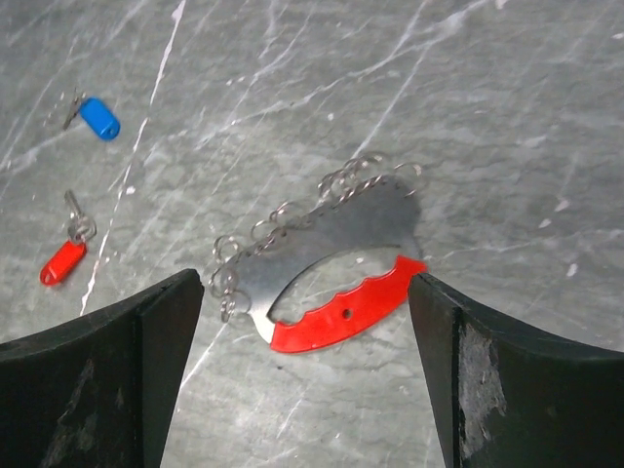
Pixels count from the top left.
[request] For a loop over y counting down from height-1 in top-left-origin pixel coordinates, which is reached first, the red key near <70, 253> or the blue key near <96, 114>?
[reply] The red key
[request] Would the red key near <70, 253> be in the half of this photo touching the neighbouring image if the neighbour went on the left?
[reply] Yes
